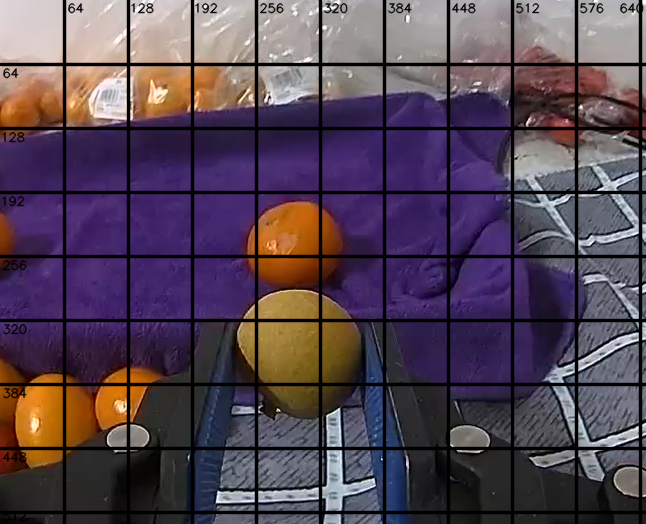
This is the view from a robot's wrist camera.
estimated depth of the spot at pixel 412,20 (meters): 0.344
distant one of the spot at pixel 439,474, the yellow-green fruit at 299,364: yellow-green fruit at 299,364
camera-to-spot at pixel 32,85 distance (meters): 0.479
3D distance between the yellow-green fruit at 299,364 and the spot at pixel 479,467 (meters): 0.045
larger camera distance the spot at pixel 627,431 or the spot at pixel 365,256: spot at pixel 365,256
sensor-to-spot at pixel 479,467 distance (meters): 0.074
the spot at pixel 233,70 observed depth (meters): 0.393
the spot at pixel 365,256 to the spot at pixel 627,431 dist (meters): 0.143
